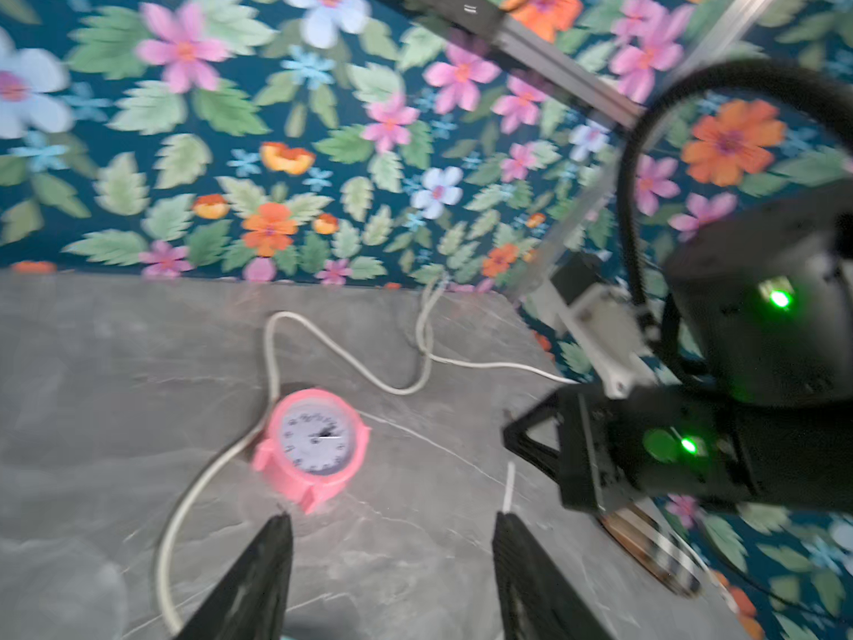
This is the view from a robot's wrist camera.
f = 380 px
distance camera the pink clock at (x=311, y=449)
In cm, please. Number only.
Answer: 38.2
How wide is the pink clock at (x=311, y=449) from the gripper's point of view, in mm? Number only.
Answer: 99
